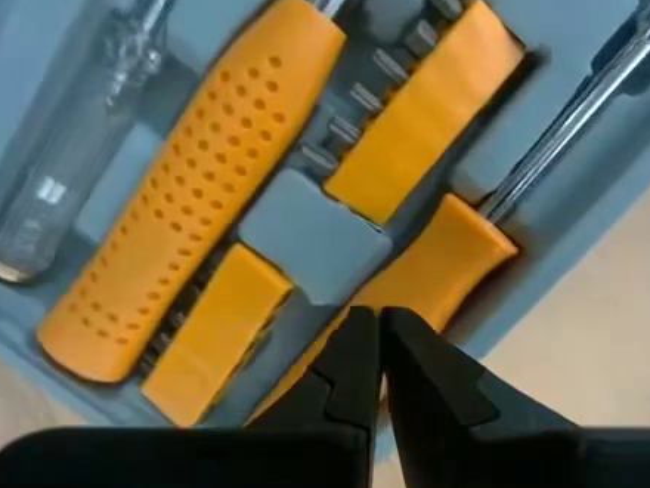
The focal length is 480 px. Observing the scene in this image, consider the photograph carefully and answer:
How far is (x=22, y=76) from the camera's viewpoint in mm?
110

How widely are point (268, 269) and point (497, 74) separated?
2.58 inches

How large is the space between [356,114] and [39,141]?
0.248 ft

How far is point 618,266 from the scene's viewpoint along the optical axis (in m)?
0.123

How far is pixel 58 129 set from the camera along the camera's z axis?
0.383ft

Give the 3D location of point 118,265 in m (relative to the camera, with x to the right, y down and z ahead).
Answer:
(-0.049, 0.005, 0.116)

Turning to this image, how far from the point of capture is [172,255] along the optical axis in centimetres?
11.4

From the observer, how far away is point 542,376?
13.3 centimetres

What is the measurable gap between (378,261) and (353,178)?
2.0cm

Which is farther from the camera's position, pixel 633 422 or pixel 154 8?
pixel 633 422

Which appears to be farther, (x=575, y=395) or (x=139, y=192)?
(x=575, y=395)

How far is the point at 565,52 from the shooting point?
3.77 inches

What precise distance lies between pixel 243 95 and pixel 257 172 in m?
0.016

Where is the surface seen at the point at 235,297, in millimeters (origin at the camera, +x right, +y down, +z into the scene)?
(-21, 13, 117)

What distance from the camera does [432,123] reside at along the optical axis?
101 millimetres

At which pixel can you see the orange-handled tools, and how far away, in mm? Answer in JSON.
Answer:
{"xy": [197, 179], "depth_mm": 108}

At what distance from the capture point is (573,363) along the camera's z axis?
131mm
